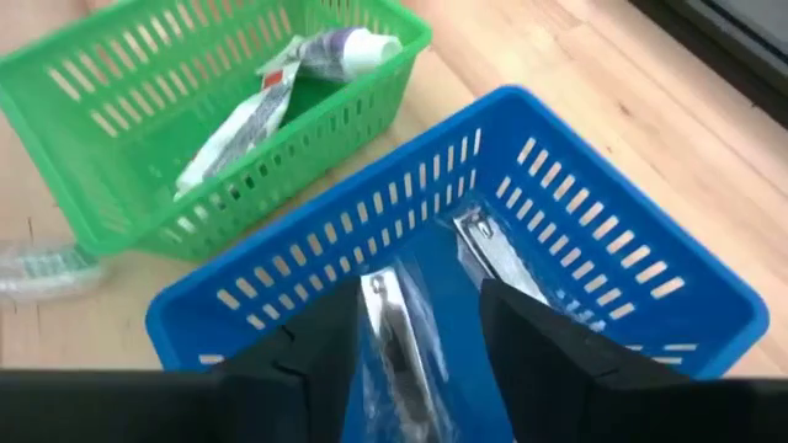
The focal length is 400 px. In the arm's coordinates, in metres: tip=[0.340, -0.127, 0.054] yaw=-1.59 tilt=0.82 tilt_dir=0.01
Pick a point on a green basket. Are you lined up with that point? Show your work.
Green basket: pixel (121, 91)
Spot straight below the gripper: (421, 333)
Gap right in the image ~ -0.144 m
Gap up in the image ~ 0.112 m
Image right, in the arm's axes = (cos(yaw), sin(yaw)) = (cos(-1.59), sin(-1.59)) = (-0.019, -1.000)
Image up, in the arm's axes = (-sin(yaw), cos(yaw)) = (1.000, -0.019)
Move = gap right * image right + gap up * image up = -0.144 * (-0.019, -1.000) + 0.112 * (1.000, -0.019) = (0.115, 0.142) m
Goal = tip + move = (0.340, -0.127) + (0.115, 0.142) = (0.455, 0.015) m
Distance to move = sqrt(0.115**2 + 0.142**2) = 0.183 m
Lined up (within 0.02 m)? 0.183 >= 0.02, so no
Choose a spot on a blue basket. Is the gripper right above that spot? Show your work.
Blue basket: pixel (608, 252)
Spot straight below the gripper: (421, 333)
Gap right in the image ~ 0.071 m
Gap up in the image ~ 0.025 m
Image right, in the arm's axes = (cos(yaw), sin(yaw)) = (cos(-1.59), sin(-1.59)) = (-0.019, -1.000)
Image up, in the arm's axes = (-sin(yaw), cos(yaw)) = (1.000, -0.019)
Move = gap right * image right + gap up * image up = 0.071 * (-0.019, -1.000) + 0.025 * (1.000, -0.019) = (0.024, -0.071) m
Goal = tip + move = (0.340, -0.127) + (0.024, -0.071) = (0.364, -0.198) m
Distance to move = sqrt(0.024**2 + (-0.071)**2) = 0.075 m
Lined up (within 0.02 m)? 0.075 >= 0.02, so no
